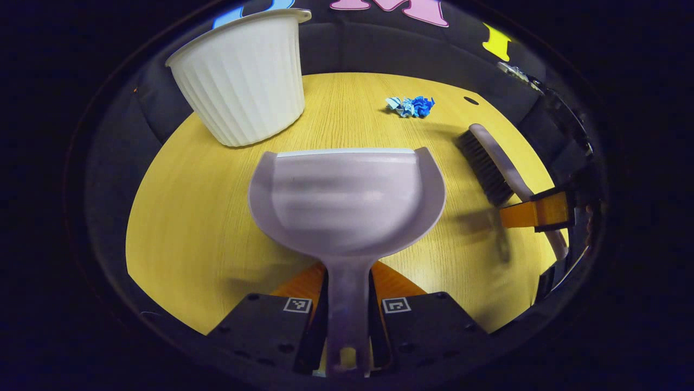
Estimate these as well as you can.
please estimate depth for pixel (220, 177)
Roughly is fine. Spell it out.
Seventeen centimetres.
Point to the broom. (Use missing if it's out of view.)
(487, 159)
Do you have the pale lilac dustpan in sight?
Yes.
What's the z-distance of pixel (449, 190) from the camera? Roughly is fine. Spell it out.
Sixteen centimetres.
